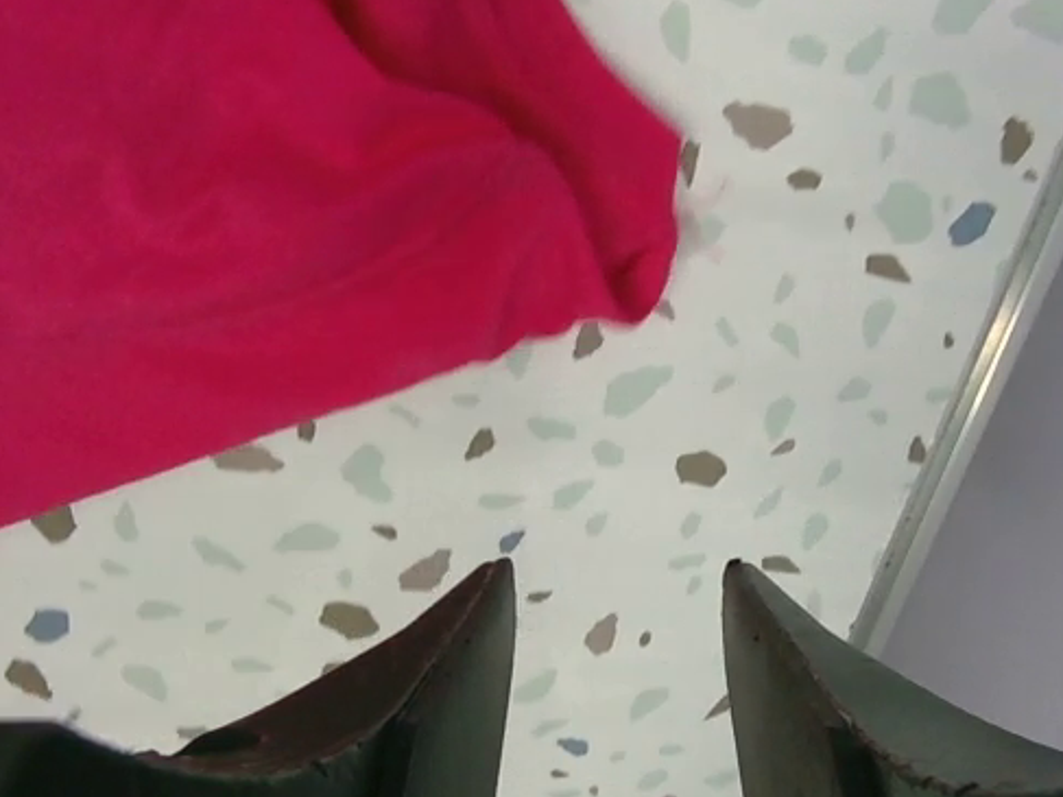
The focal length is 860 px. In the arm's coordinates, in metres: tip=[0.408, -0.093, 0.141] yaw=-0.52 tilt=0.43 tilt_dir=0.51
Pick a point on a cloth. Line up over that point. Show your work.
Cloth: pixel (245, 182)
Where the gripper would land: (525, 328)
Error right in the image ~ -0.069 m
Error up in the image ~ 0.046 m
Image right, in the arm's axes = (cos(yaw), sin(yaw)) = (cos(-0.52), sin(-0.52)) = (0.868, -0.497)
Image up, in the arm's axes = (-sin(yaw), cos(yaw)) = (0.497, 0.868)
Move = error right * image right + error up * image up = -0.069 * (0.868, -0.497) + 0.046 * (0.497, 0.868) = (-0.037, 0.074) m
New position = tip + move = (0.408, -0.093) + (-0.037, 0.074) = (0.371, -0.019) m
Length of the move = sqrt((-0.037)**2 + 0.074**2) = 0.083 m
Lined up to begin with (within 0.02 m)? 0.083 >= 0.02, so no
